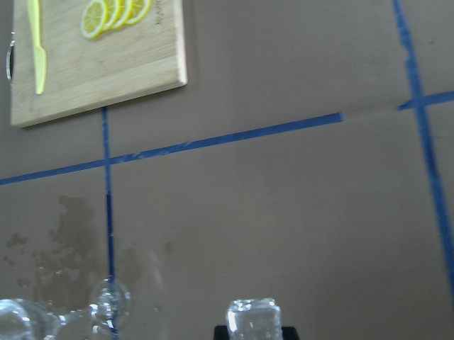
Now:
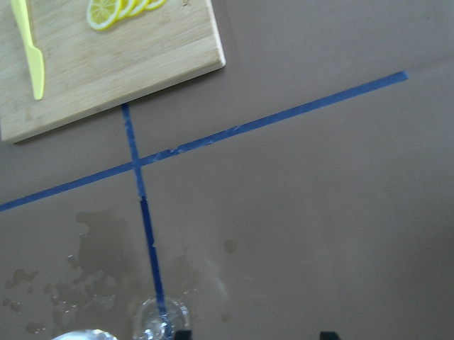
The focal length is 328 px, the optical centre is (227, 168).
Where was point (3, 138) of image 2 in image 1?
[12, 123]
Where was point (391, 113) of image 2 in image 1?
[320, 152]
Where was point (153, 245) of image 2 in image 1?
[111, 234]
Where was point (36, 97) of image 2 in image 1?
[37, 92]
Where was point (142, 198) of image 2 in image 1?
[108, 192]
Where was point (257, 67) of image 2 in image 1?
[213, 89]
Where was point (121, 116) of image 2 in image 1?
[101, 117]
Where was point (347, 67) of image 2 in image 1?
[289, 100]
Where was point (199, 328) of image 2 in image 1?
[137, 312]
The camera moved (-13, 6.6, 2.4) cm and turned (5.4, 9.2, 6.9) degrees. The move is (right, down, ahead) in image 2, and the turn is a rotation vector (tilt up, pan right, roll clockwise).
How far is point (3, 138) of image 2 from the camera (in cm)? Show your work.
In image 1: (12, 123)
Lens distortion: small
With the camera's turn undone = (12, 123) rotated by (-5.4, -9.2, -6.9) degrees = (-74, 183)
Parallax in x = -74 - 3 = -77 px
Pixels from centre = -74 - 227 = -301 px
Depth = (focal length * move right - pixels from centre * move ahead) / parallax = (328 * (-13) - (-301) * 2.4) / (-77) = (-4264 - (-722.4)) / (-77) = -3541.6 / (-77) = 46.0 cm
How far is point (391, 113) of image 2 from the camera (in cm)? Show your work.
In image 1: (320, 152)
Lens distortion: small
With the camera's turn undone = (320, 152) rotated by (-5.4, -9.2, -6.9) degrees = (264, 175)
Parallax in x = 264 - 391 = -127 px
Pixels from centre = 264 - 227 = 37 px
Depth = (focal length * move right - pixels from centre * move ahead) / parallax = (328 * (-13) - 37 * 2.4) / (-127) = (-4264 - 88.8) / (-127) = -4352.8 / (-127) = 34.3 cm
